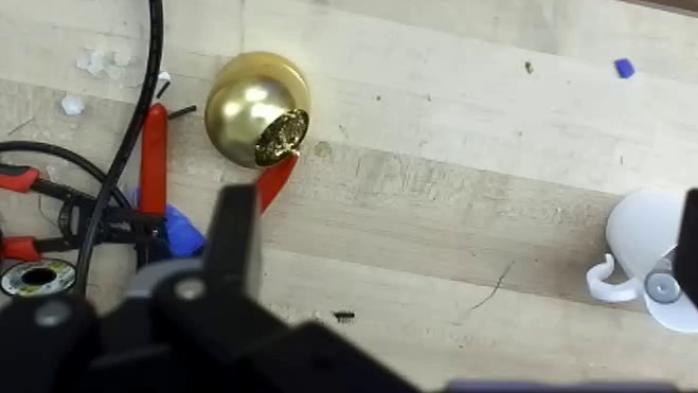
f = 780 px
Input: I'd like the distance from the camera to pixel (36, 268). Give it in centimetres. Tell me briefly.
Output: The camera sees pixel (36, 268) at a depth of 55.1 cm.
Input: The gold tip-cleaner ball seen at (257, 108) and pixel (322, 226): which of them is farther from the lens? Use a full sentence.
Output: Comparing how far the gold tip-cleaner ball seen at (257, 108) and pixel (322, 226) are from the camera, the farther is pixel (322, 226).
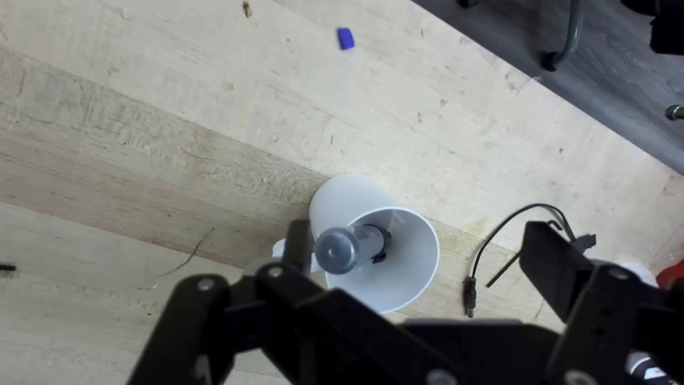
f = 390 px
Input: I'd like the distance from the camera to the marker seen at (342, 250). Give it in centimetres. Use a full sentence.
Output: The camera sees the marker seen at (342, 250) at a depth of 16.6 cm.
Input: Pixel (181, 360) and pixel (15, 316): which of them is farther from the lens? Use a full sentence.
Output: Comparing how far pixel (181, 360) and pixel (15, 316) are from the camera, the farther is pixel (15, 316).
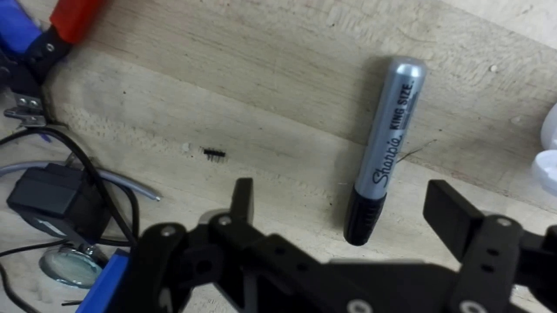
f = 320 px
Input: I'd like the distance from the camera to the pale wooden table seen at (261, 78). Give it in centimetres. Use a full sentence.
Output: The camera sees the pale wooden table seen at (261, 78) at a depth of 19.4 cm.
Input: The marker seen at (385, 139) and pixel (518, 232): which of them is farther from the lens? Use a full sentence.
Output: Comparing how far the marker seen at (385, 139) and pixel (518, 232) are from the camera, the farther is the marker seen at (385, 139).
